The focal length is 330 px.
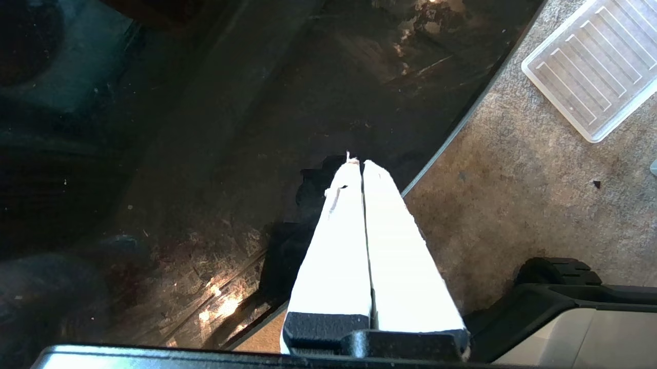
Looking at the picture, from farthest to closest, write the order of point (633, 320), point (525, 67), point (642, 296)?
point (525, 67) > point (642, 296) > point (633, 320)

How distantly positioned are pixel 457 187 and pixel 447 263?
0.440 ft

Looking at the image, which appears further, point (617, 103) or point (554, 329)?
point (617, 103)

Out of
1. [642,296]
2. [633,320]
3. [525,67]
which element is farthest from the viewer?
[525,67]

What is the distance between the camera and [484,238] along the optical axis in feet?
1.889

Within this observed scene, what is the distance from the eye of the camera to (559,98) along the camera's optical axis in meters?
0.558

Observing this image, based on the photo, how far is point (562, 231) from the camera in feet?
1.873

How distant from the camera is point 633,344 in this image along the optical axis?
32.3 centimetres

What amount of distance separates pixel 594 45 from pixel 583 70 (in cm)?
4.6

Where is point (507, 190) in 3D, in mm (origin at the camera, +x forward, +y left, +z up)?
(571, -311, 0)

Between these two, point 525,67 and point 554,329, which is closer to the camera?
point 554,329

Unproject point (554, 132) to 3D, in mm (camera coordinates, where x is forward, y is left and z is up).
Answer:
(564, -389, 101)

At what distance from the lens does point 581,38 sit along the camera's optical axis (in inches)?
21.85

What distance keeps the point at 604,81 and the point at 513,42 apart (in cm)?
59.3

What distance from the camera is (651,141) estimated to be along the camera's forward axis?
1.839 feet

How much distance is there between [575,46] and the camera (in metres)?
0.555

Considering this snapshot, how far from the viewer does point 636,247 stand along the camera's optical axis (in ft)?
1.863

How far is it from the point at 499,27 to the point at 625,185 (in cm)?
62.0

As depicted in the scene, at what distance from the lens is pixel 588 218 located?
568 millimetres

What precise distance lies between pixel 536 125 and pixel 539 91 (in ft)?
0.192

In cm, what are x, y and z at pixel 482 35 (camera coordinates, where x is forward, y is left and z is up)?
(13.6, -6.4, 6.5)

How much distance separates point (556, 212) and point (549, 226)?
1.00 inches

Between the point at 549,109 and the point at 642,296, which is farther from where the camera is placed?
the point at 549,109
